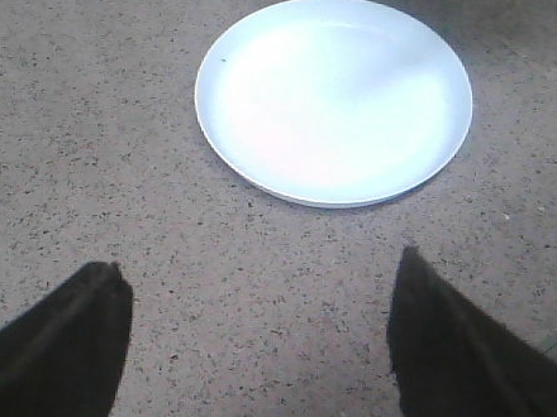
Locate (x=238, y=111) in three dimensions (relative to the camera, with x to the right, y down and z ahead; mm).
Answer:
(-27, -66, 419)

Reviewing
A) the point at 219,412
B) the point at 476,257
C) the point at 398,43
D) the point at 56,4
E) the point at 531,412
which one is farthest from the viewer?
the point at 56,4

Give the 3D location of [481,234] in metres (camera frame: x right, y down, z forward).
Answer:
(0.120, 0.015, 0.373)

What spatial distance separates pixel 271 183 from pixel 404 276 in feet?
0.866

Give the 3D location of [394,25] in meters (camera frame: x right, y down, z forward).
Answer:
(0.085, -0.134, 0.450)

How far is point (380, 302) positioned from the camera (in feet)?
1.151

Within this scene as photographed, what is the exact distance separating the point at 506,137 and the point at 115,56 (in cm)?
28.2

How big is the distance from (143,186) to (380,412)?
7.58 inches

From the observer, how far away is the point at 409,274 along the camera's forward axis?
0.116 m

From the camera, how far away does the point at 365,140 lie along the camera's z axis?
0.405 metres

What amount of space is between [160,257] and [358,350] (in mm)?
125

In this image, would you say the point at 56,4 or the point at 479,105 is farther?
the point at 56,4

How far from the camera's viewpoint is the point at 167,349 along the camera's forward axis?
1.106ft

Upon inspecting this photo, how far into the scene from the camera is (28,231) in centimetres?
37.5

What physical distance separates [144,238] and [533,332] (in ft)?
0.732

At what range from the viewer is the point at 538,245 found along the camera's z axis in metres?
0.370

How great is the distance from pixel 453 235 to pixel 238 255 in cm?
12.8

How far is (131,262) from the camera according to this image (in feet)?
1.195

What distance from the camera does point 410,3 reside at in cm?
48.3

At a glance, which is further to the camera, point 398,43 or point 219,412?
point 398,43

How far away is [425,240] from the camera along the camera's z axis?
14.62 inches

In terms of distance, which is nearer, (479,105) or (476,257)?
(476,257)

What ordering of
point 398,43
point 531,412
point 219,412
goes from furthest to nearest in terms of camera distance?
point 398,43 → point 219,412 → point 531,412
